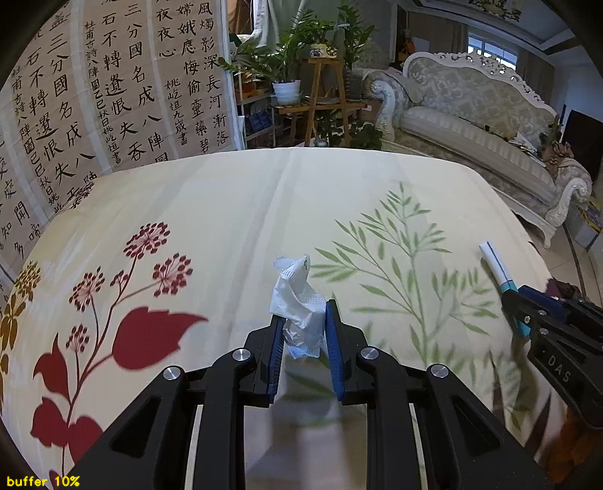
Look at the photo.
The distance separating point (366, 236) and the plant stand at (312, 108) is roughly 116 centimeters.
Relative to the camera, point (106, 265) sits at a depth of 17 centimeters.
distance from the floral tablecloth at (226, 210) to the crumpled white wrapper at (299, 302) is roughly 15 centimeters
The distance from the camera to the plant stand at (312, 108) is 107 centimeters.
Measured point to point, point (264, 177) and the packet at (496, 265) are 26 centimeters apart.
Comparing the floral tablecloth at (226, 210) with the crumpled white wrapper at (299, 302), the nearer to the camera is the crumpled white wrapper.
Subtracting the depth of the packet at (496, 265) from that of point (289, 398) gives -4 centimeters.
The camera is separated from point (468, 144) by 109 centimeters.
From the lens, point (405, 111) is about 127 centimeters away.
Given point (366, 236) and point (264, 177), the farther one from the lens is point (264, 177).
